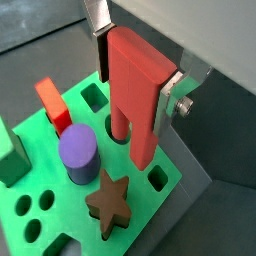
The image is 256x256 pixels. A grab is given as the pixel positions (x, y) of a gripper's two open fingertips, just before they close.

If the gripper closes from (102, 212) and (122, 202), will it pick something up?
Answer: No

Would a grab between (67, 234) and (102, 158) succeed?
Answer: No

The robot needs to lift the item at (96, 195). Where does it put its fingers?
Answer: [[80, 216], [135, 200]]

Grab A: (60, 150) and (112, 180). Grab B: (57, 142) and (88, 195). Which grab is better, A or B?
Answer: B

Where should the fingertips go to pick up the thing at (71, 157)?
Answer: [[57, 172], [104, 144]]

